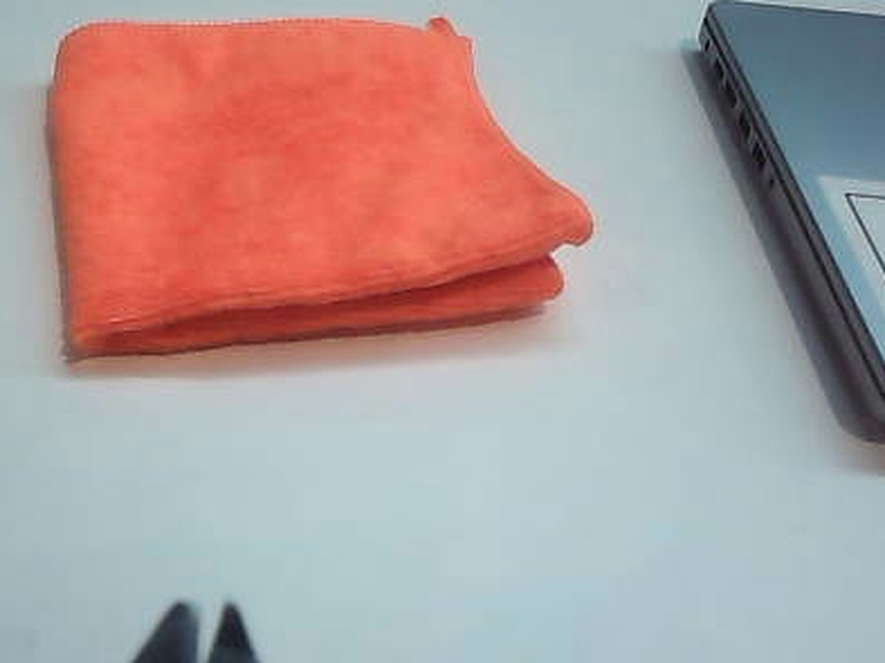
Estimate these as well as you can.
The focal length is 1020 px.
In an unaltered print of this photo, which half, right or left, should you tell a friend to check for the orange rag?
left
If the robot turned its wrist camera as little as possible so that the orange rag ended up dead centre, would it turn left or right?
left
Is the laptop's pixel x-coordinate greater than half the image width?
yes
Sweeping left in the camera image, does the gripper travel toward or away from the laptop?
away from
